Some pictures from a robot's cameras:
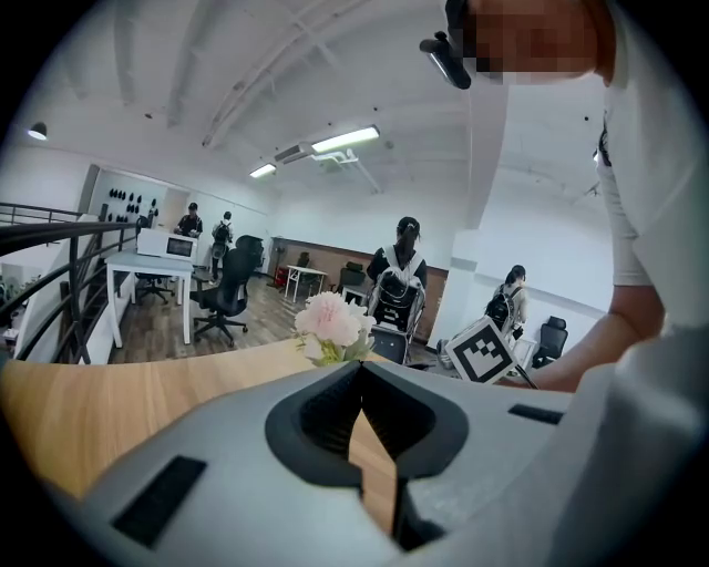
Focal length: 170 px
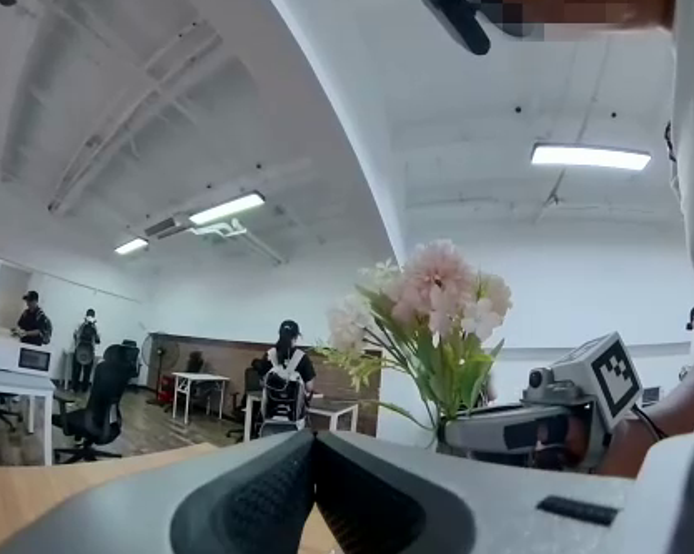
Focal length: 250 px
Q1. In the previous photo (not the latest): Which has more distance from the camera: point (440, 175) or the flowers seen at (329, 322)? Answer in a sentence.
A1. Looking at the flowers seen at (329, 322) and point (440, 175), the one further back is point (440, 175).

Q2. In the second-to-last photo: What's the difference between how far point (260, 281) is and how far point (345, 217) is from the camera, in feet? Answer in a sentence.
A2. Point (260, 281) is farther from the camera than point (345, 217) by 2.7 feet.

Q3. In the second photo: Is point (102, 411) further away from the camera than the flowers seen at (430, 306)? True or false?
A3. True

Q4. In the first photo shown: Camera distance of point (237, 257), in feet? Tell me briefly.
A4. The camera's distance to point (237, 257) comes out to 4.5 feet.

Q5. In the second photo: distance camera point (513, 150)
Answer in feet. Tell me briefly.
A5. Measured from the camera, point (513, 150) is 7.6 feet away.

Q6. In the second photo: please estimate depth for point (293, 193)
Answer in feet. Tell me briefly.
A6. Point (293, 193) is at a depth of 10.5 feet.

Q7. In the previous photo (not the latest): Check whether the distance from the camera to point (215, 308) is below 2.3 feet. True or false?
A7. False

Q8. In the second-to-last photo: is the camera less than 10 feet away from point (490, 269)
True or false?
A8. True

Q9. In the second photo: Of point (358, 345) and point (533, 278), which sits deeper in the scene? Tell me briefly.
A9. For point (358, 345) versus point (533, 278), the deeper object is point (533, 278).

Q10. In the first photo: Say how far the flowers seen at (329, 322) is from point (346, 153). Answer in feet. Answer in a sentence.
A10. From the flowers seen at (329, 322) to point (346, 153) it is 9.6 feet.

